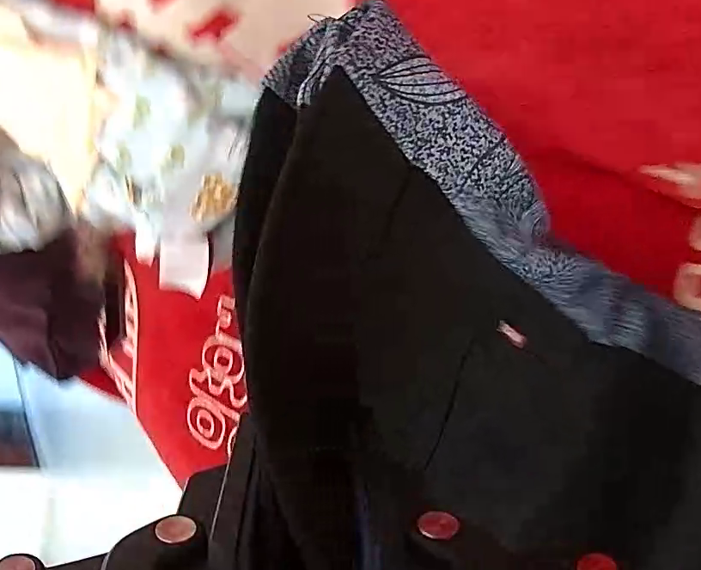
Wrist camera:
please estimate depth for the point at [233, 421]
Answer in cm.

48.6

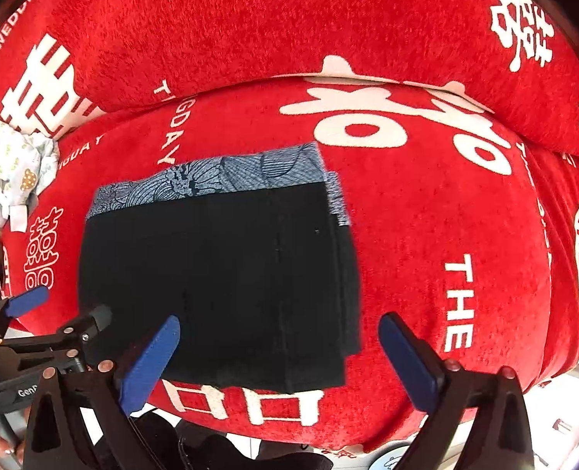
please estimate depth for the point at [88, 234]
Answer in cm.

17.9

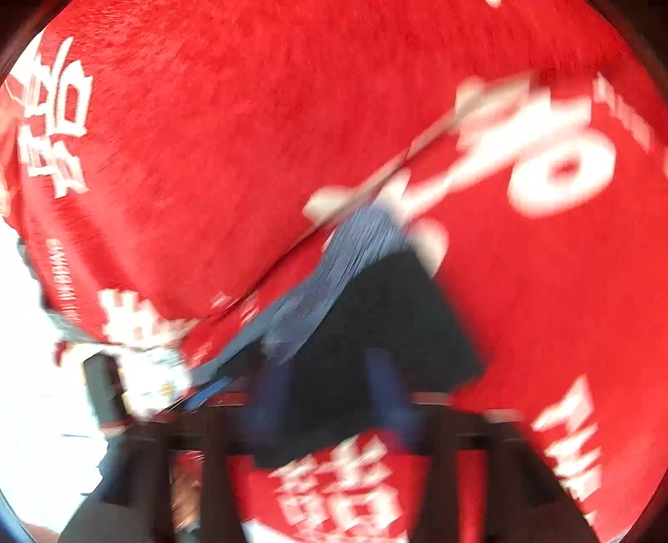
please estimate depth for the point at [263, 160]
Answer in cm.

21.2

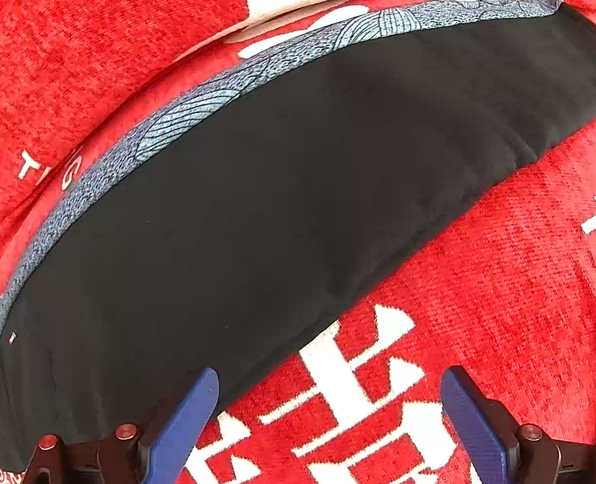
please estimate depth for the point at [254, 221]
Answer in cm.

16.4

